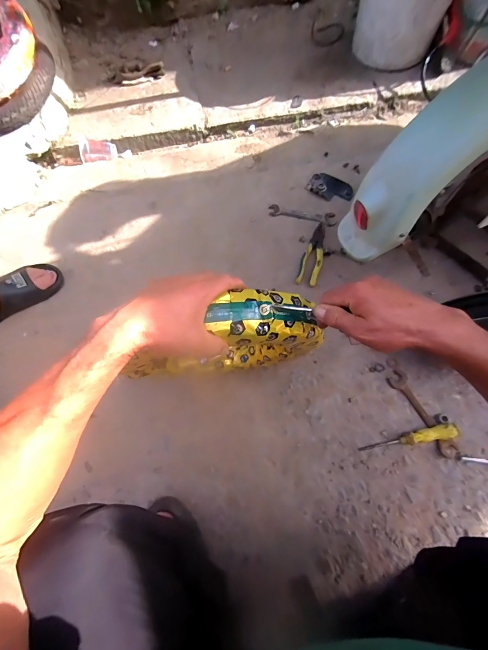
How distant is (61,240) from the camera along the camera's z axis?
0.86 meters

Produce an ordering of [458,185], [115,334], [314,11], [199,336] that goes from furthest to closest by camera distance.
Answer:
1. [314,11]
2. [458,185]
3. [199,336]
4. [115,334]

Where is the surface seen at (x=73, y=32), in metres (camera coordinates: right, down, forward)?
(-0.686, -1.179, 1.165)

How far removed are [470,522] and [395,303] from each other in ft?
1.94

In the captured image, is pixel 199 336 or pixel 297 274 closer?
pixel 199 336

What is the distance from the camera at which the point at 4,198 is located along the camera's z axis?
916 mm

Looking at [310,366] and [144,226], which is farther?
[144,226]

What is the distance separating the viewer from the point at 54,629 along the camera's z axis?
21.0 cm

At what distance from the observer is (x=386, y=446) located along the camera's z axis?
63.8 centimetres

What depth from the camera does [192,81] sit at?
107.1 cm

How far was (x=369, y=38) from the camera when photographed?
3.311 feet

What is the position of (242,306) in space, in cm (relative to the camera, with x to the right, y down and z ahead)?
(-0.2, -2.2, 35.3)

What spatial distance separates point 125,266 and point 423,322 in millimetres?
775

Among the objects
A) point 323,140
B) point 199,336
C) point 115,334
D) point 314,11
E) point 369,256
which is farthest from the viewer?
point 314,11

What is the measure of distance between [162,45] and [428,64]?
99.2 cm

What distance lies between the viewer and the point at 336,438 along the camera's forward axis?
2.119 ft

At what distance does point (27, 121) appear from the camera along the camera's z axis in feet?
2.90

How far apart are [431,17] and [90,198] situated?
4.080 feet

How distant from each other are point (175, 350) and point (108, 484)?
20.29 inches

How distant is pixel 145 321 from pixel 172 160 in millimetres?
847

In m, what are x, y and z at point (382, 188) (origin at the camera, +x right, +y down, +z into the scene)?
(0.212, -0.209, 0.443)

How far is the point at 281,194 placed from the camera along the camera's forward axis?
0.89 metres

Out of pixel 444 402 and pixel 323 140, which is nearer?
pixel 444 402
